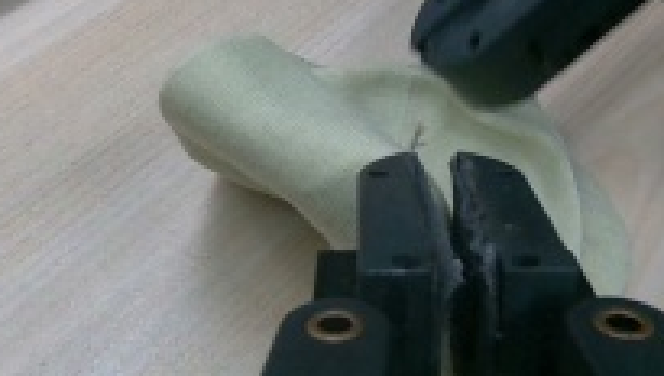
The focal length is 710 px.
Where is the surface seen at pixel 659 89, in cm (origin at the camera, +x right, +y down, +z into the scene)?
(9.7, -2.9, 20.0)

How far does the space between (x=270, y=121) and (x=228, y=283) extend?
0.065m

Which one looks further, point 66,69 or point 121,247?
point 66,69

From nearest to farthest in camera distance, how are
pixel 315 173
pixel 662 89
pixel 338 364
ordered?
pixel 338 364, pixel 315 173, pixel 662 89

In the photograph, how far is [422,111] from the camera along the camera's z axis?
134mm

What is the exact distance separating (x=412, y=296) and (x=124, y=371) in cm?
9.6

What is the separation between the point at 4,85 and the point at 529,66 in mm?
127

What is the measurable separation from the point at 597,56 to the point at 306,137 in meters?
0.134

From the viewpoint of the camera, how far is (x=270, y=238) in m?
0.166

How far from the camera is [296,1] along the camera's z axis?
20.1 centimetres

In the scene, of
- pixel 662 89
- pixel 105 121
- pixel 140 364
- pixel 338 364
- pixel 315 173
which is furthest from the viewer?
pixel 662 89

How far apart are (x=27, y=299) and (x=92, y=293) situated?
0.043 feet

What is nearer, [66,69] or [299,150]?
[299,150]

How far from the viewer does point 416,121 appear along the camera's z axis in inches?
5.25

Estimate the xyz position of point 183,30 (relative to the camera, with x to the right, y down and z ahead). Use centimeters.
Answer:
(-4.0, -4.3, 19.1)

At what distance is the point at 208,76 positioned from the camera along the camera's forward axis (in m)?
0.106

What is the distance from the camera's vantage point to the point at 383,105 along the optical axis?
0.136 metres

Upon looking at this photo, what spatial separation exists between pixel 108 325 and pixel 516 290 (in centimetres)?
11.0

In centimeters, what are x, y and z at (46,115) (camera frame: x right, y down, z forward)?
(-6.9, -1.8, 17.5)

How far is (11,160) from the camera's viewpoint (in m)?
0.168

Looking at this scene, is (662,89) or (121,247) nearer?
(121,247)

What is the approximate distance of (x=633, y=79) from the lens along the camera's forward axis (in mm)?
201

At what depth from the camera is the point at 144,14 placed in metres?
0.193
